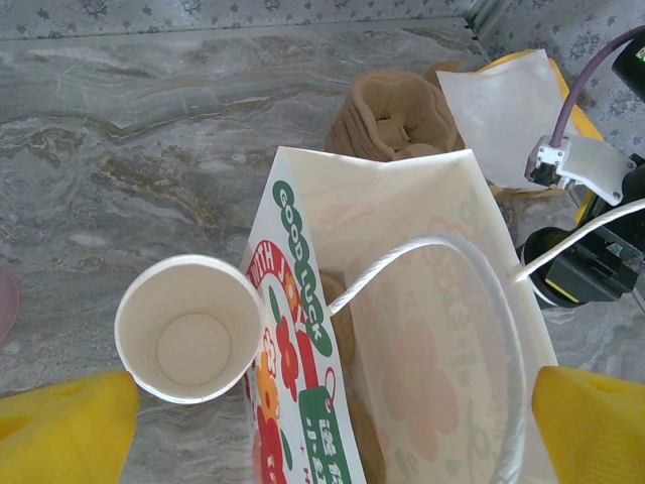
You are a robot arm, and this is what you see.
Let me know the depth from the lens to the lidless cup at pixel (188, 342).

Approximately 334 millimeters

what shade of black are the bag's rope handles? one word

White

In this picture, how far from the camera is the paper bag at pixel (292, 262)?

Approximately 196 millimeters

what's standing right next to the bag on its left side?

An empty cup is standing just to the left of the bag.

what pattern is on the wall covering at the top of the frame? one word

Floral

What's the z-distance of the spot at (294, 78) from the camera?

Approximately 556 millimeters

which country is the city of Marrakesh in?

Marrakesh is in Morocco.

